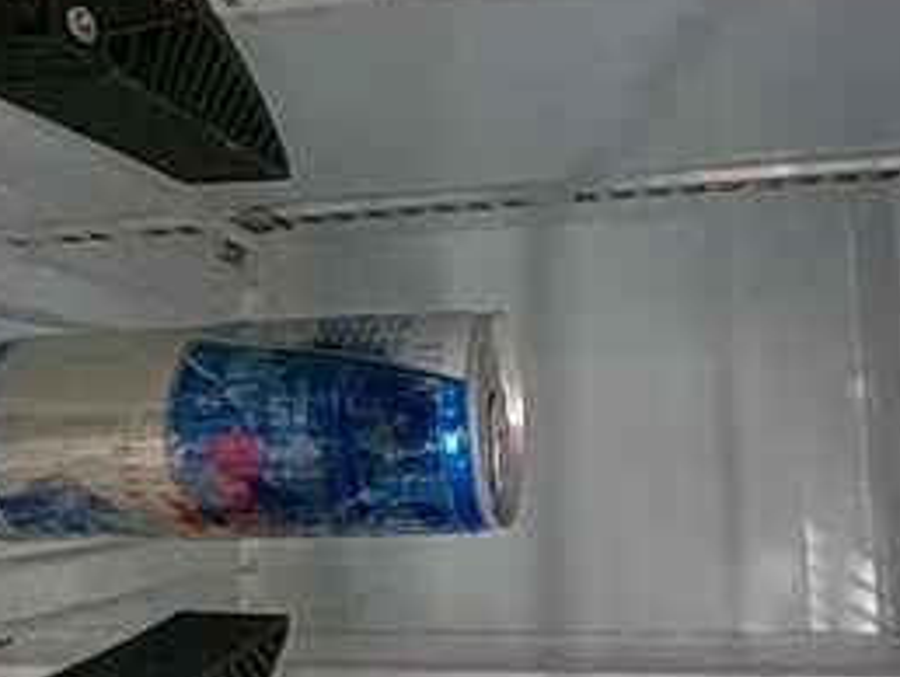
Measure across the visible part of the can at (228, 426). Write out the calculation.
Real size ≈ 4.8 cm
Endpoints: (225, 326), (232, 536)
Apparent size = √((232 - 225)² + (536 - 326)²) = 210 px
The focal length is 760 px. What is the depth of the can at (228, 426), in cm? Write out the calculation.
Depth = focal length × real size / apparent size = 760 × 4.8 / 210 = 17.4 cm
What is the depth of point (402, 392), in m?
0.158
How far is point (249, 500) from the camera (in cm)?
16.4
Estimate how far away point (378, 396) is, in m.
0.158
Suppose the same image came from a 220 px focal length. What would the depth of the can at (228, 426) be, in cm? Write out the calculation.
Depth = focal length × real size / apparent size = 220 × 4.8 / 210 = 5.0 cm
